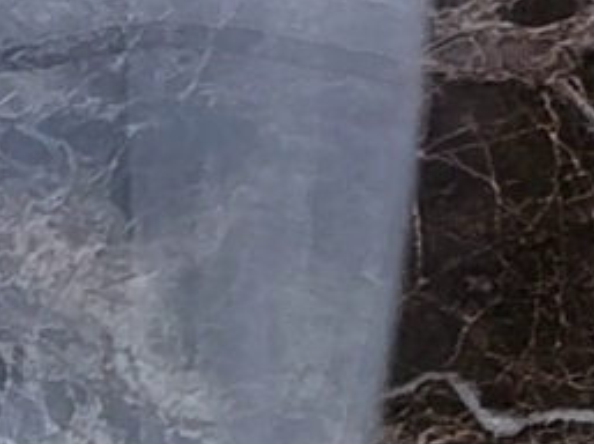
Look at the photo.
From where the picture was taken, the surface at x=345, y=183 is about 13.4 centimeters away.
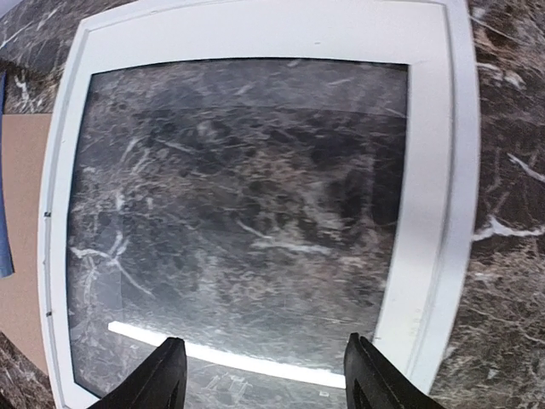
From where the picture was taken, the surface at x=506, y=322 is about 13.5 centimeters away.
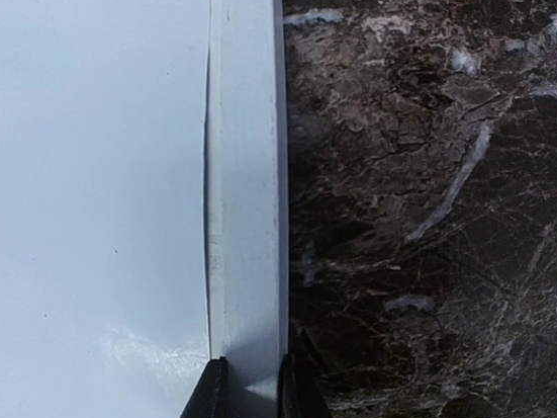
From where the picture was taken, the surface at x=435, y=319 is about 9.2 centimeters away.
